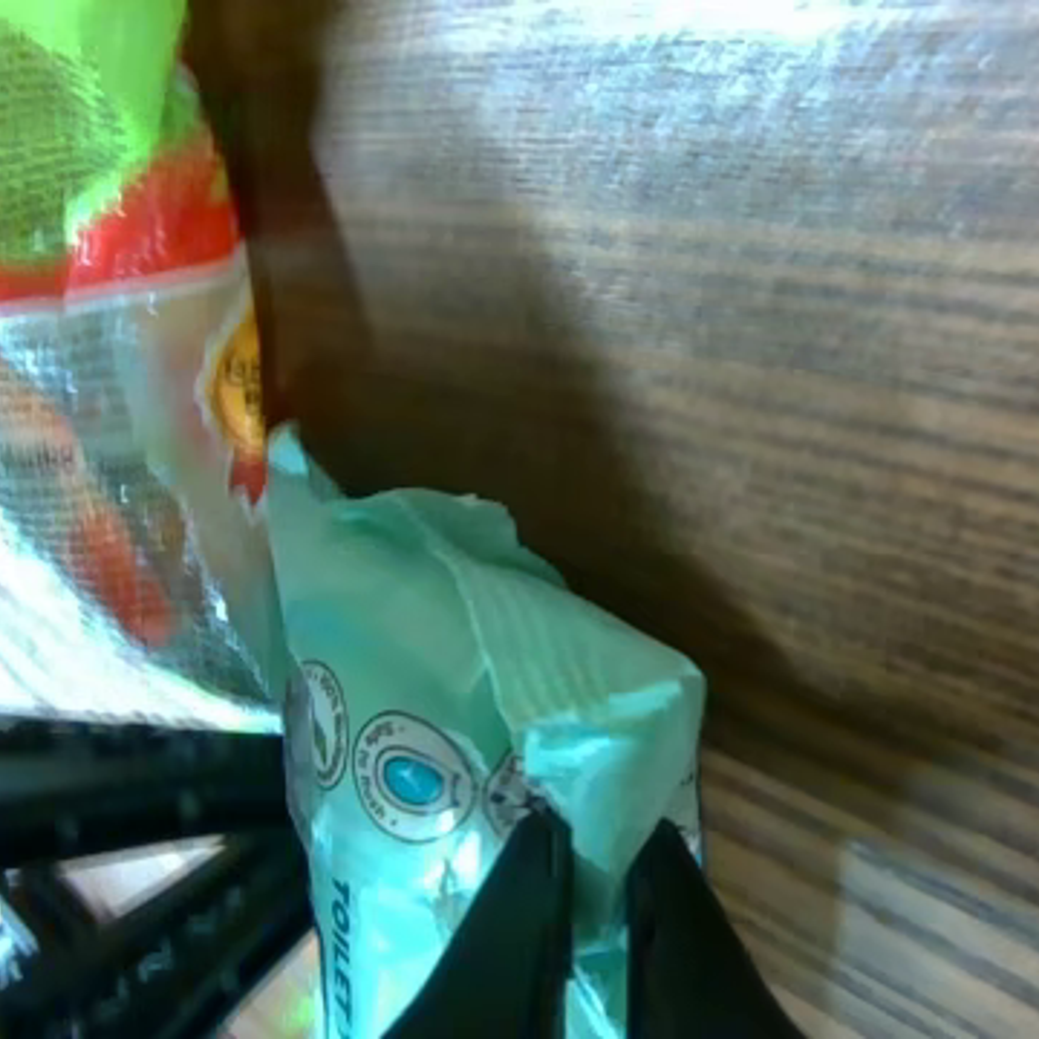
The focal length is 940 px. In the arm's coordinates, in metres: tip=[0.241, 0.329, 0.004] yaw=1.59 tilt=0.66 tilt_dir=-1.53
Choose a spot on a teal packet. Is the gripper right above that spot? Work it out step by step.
Teal packet: at (489, 702)
Spot straight below the gripper: (695, 768)
Error right in the picture ≈ -0.011 m
Error up in the picture ≈ 0.017 m
Picture right, in the arm's axes = (cos(yaw), sin(yaw)) = (cos(1.59), sin(1.59)) = (-0.019, 1.000)
Picture up, in the arm's axes = (-sin(yaw), cos(yaw)) = (-1.000, -0.019)
Move = error right * picture right + error up * picture up = -0.011 * (-0.019, 1.000) + 0.017 * (-1.000, -0.019) = (-0.017, -0.011) m
New position = tip + move = (0.241, 0.329) + (-0.017, -0.011) = (0.224, 0.318) m
Distance to move = sqrt((-0.017)^2 + (-0.011)^2) = 0.02025 m
Lined up (within 0.02 m)? 0.02025 >= 0.02, so no
